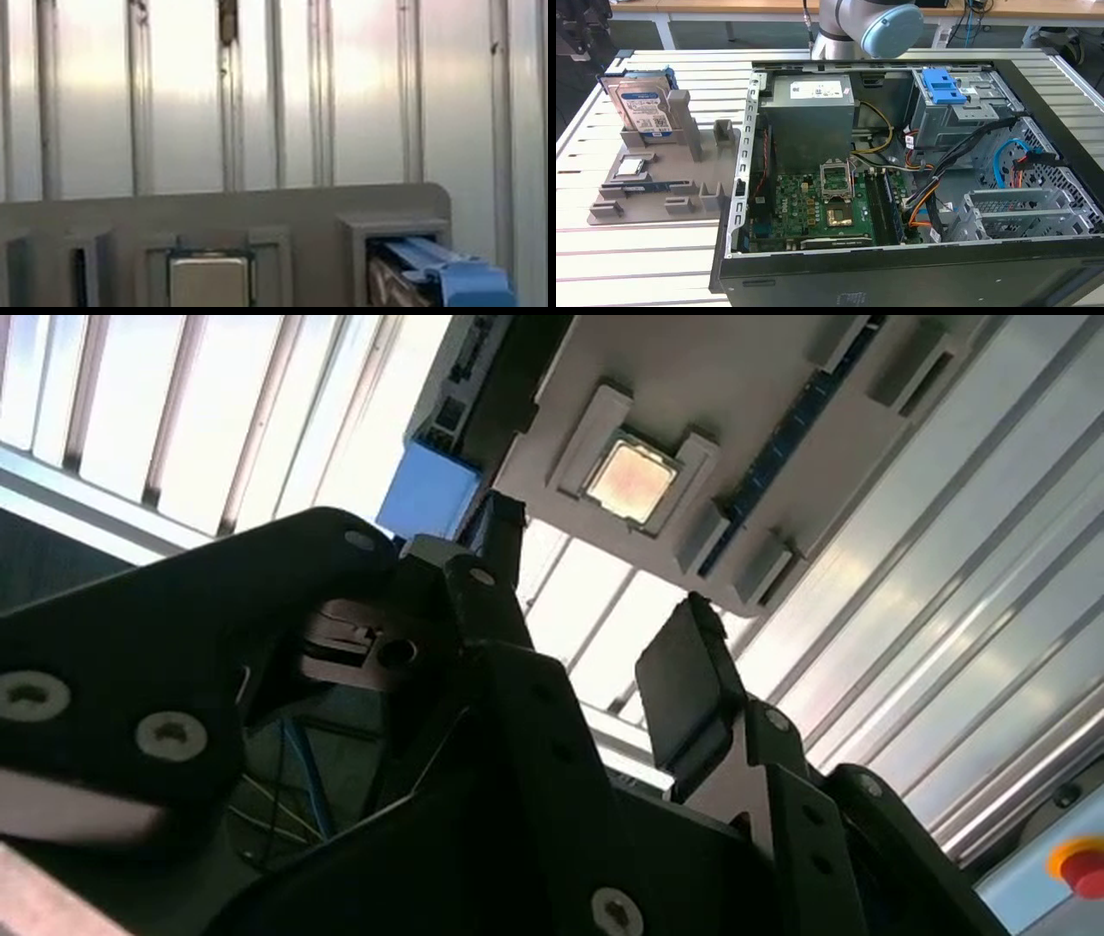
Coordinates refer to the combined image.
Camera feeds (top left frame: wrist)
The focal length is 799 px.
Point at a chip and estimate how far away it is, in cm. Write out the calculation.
Location: (207, 291)
Opposite edges: (169, 293), (249, 293)
Apparent size = 249 - 169 = 80 px
Physical size ~ 3.3 cm
Distance = focal length * physical size / apparent size = 799 * 3.3 / 80 = 33.0 cm
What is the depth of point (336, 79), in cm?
35.3
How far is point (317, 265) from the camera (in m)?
0.343
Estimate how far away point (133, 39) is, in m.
0.355
